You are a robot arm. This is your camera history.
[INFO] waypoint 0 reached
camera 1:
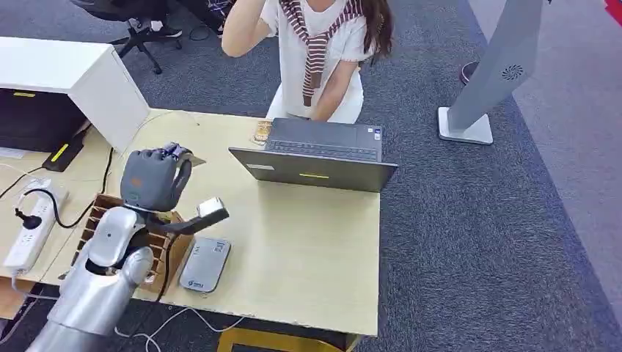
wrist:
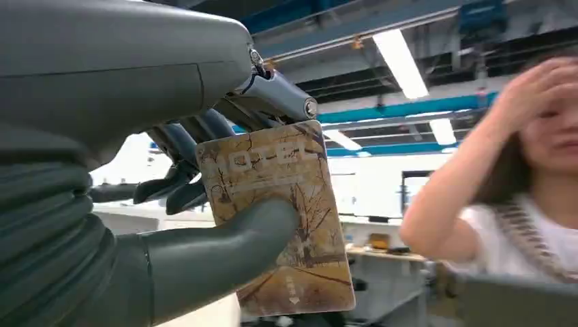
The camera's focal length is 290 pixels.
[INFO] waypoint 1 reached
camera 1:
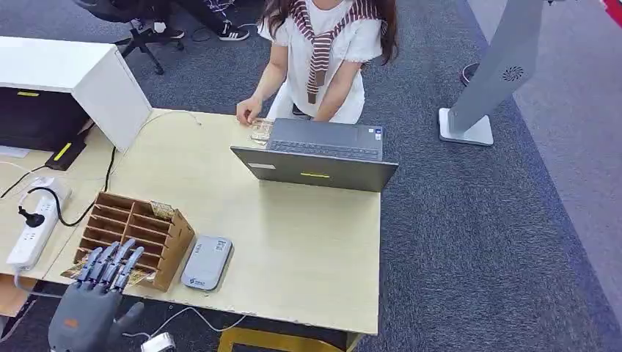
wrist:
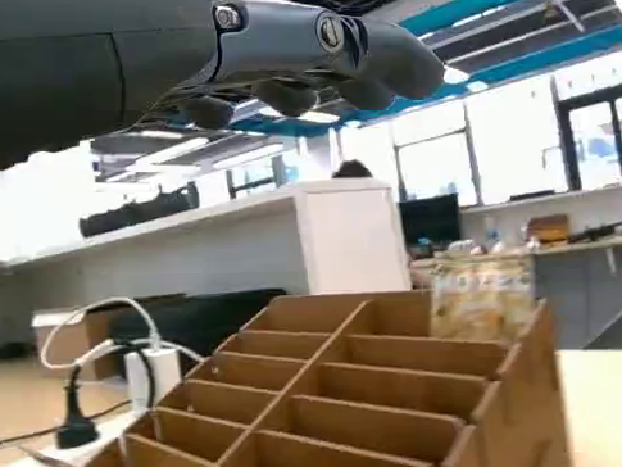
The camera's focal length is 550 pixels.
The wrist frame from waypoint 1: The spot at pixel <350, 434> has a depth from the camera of 24.8 centimetres.
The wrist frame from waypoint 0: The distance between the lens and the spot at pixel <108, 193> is 80.5 centimetres.
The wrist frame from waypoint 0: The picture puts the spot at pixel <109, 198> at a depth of 80.1 centimetres.
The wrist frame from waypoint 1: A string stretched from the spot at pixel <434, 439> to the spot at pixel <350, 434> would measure 4.5 centimetres.
